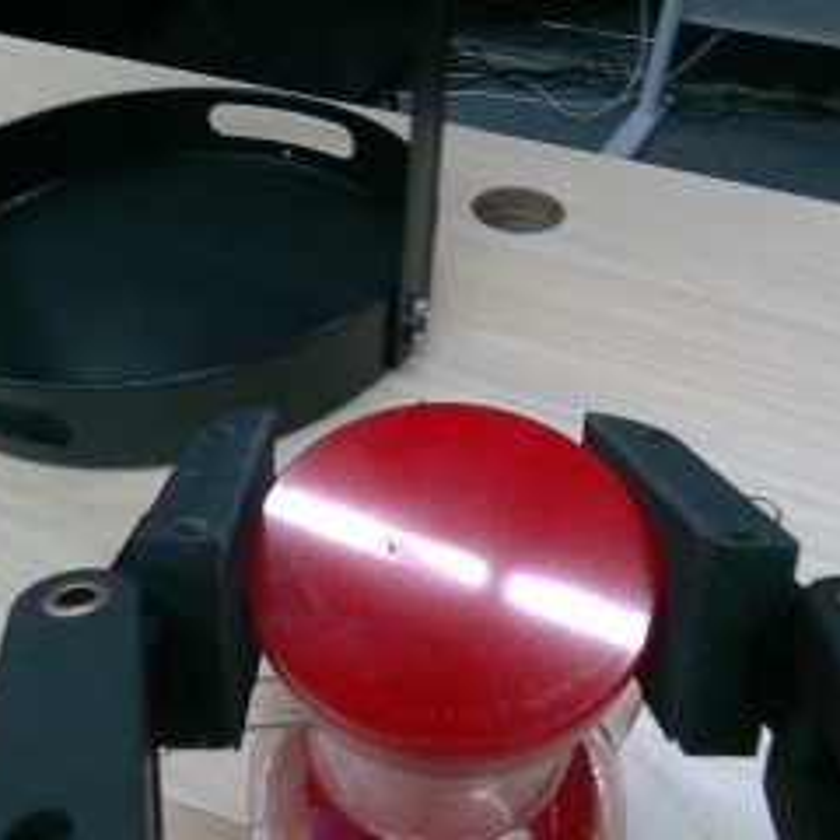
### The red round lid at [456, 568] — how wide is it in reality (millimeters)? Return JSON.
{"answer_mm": 41}

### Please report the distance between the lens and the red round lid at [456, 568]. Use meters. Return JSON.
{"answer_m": 0.078}

